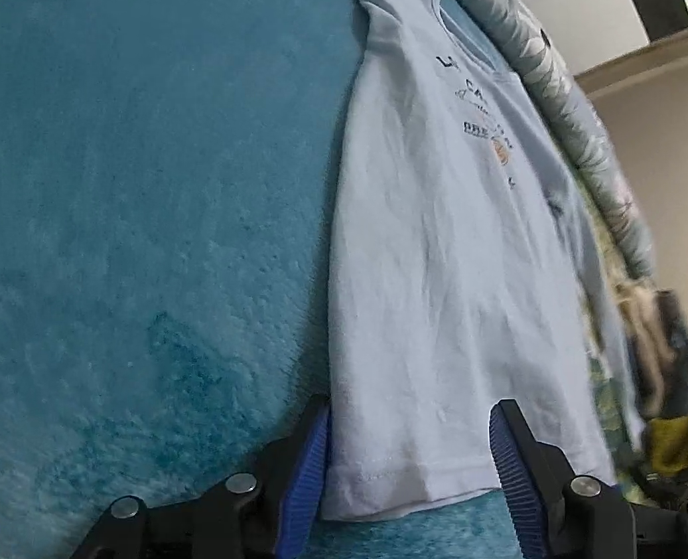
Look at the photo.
Query: Estimate the real-world distance between pixel (x=273, y=178) and pixel (x=606, y=164). (in centimetres)
Result: 85.4cm
Query: Which object lies further away from the lens, pixel (x=548, y=84) or pixel (x=351, y=530)?
Result: Pixel (x=548, y=84)
Query: Could you estimate how far pixel (x=401, y=9) is from the camera, in centimetres?
Result: 30.0cm
Query: Where along the depth axis is pixel (x=273, y=178), counting from the camera, in centimetres?
Result: 14.6cm
